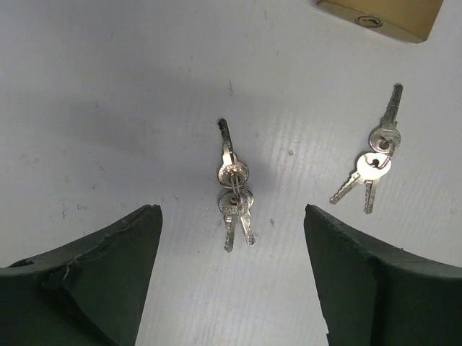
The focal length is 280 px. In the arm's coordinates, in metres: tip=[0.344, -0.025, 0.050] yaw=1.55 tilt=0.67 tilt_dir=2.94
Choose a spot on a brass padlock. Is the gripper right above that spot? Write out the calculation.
Brass padlock: at (401, 19)
Going straight down, the gripper lands at: (225, 193)
Error right in the image ~ 0.094 m
Error up in the image ~ 0.100 m
Image right, in the arm's axes = (cos(yaw), sin(yaw)) = (cos(1.55), sin(1.55)) = (0.021, 1.000)
Image up, in the arm's axes = (-sin(yaw), cos(yaw)) = (-1.000, 0.021)
Move = error right * image right + error up * image up = 0.094 * (0.021, 1.000) + 0.100 * (-1.000, 0.021) = (-0.098, 0.096) m
Goal = tip + move = (0.344, -0.025) + (-0.098, 0.096) = (0.246, 0.071) m
Distance to move = sqrt((-0.098)**2 + 0.096**2) = 0.137 m
Lined up (within 0.02 m)? 0.137 >= 0.02, so no
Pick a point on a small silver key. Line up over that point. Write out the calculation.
Small silver key: at (233, 210)
Going straight down, the gripper lands at: (225, 193)
Error right in the image ~ 0.005 m
Error up in the image ~ -0.012 m
Image right, in the arm's axes = (cos(yaw), sin(yaw)) = (cos(1.55), sin(1.55)) = (0.021, 1.000)
Image up, in the arm's axes = (-sin(yaw), cos(yaw)) = (-1.000, 0.021)
Move = error right * image right + error up * image up = 0.005 * (0.021, 1.000) + (-0.012) * (-1.000, 0.021) = (0.012, 0.005) m
Goal = tip + move = (0.344, -0.025) + (0.012, 0.005) = (0.356, -0.020) m
Distance to move = sqrt(0.012**2 + 0.005**2) = 0.013 m
Lined up before the move (within 0.02 m)? 0.013 < 0.02, so yes
